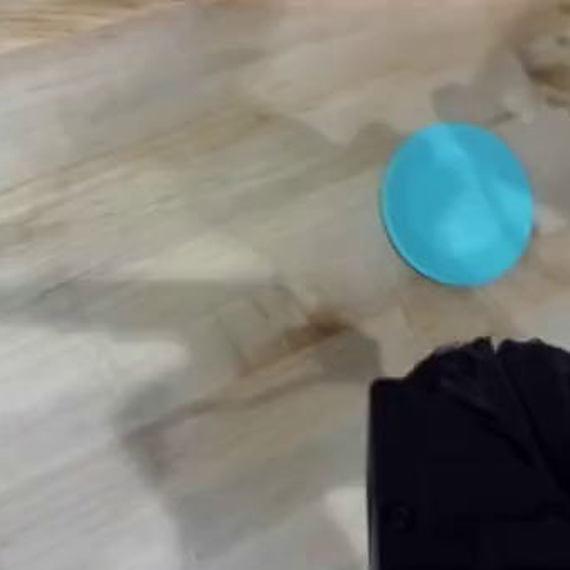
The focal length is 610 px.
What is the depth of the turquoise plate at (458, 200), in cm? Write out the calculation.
Real span ≈ 11.3 cm
Opposite edges: (457, 123), (457, 285)
Apparent span = 285 - 123 = 162 px
Depth = focal length * real span / apparent span = 610 * 11.3 / 162 = 42.5 cm
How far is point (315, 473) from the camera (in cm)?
38.7
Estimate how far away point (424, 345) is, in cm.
41.5
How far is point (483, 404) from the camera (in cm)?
16.3
